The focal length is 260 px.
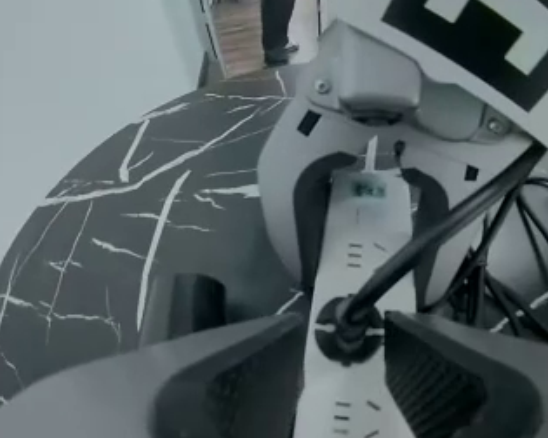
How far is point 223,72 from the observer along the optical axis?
1.750 metres

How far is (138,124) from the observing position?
316 millimetres

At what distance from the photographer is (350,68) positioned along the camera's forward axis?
84 mm

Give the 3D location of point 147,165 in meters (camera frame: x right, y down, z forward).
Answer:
(-0.133, -0.052, 0.268)

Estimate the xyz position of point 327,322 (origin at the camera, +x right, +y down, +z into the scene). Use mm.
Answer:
(25, 51, 124)

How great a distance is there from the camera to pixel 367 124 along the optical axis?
0.343ft

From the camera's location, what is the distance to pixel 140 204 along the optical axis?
0.242 meters

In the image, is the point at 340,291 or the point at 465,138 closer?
the point at 465,138

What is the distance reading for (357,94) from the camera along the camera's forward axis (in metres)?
0.085

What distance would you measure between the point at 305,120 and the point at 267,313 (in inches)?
4.70

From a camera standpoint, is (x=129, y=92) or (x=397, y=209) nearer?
(x=397, y=209)

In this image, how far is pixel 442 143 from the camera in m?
0.099

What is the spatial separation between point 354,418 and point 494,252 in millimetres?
150

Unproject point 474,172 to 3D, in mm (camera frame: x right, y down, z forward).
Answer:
(95, -21, 101)

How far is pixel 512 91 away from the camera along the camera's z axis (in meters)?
0.059

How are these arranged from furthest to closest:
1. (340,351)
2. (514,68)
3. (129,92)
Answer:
(129,92), (340,351), (514,68)

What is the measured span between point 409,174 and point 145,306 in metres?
0.195

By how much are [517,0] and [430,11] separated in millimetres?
28

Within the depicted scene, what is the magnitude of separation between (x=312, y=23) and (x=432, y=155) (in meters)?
2.679

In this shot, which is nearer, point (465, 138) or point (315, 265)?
point (465, 138)

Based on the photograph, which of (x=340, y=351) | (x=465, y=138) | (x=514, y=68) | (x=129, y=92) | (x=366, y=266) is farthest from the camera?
(x=129, y=92)

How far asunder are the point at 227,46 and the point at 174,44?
1.030 meters

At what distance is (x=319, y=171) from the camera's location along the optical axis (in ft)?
0.417
